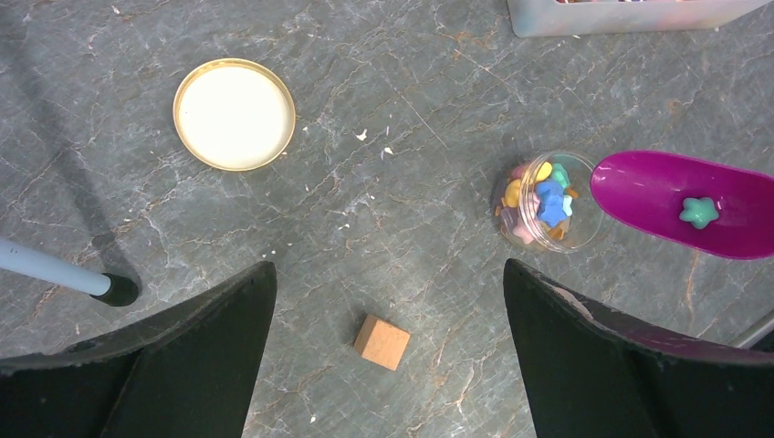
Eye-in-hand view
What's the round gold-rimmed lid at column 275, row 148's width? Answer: 0.087 metres
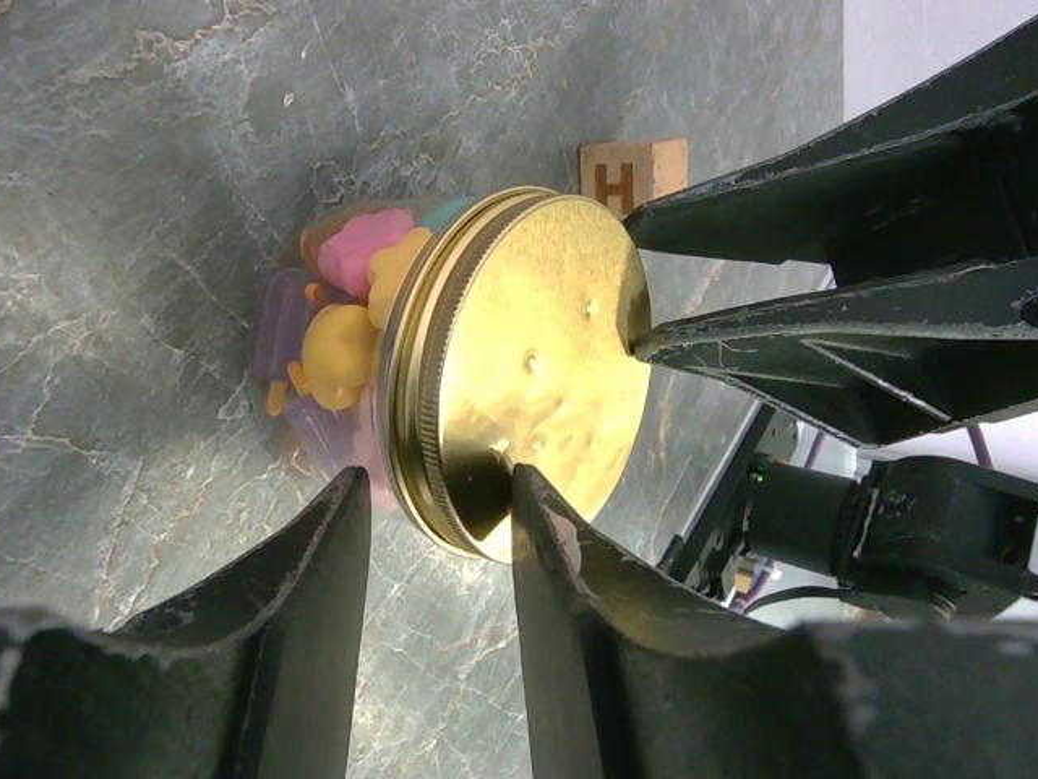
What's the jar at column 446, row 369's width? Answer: 0.067 metres
